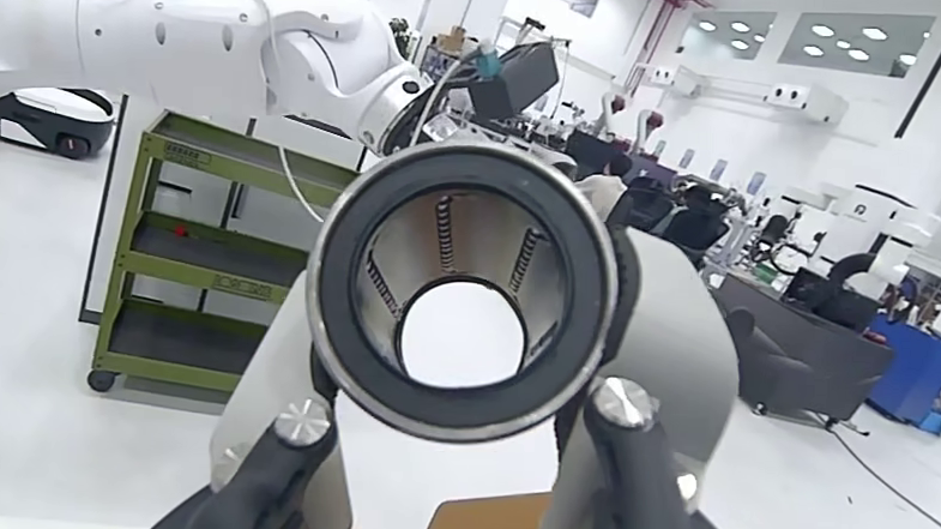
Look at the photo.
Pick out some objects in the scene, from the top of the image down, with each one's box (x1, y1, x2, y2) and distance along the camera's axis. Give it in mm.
green tool cart: [88, 113, 356, 399]; 1684 mm
black office chair: [623, 185, 676, 233]; 3828 mm

